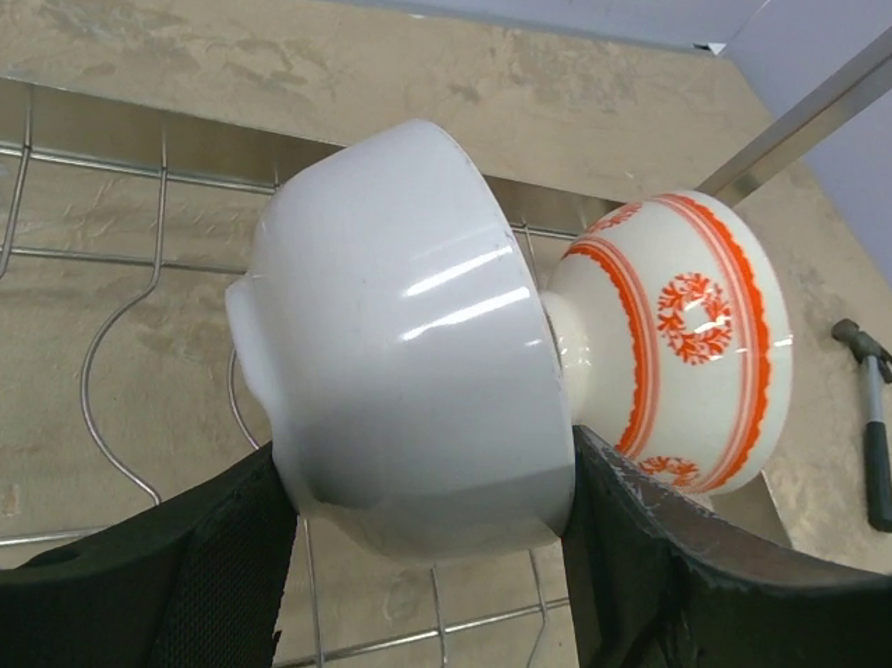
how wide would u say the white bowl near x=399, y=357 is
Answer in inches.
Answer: ~2.1 inches
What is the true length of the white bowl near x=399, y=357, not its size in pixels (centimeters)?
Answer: ~8.3 centimeters
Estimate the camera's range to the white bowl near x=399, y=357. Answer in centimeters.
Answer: ~10.1 centimeters
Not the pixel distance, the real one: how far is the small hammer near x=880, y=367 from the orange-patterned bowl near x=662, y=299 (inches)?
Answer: ~15.6 inches
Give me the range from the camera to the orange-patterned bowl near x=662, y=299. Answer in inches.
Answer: ~7.0 inches
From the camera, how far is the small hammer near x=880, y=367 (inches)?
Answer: ~18.6 inches
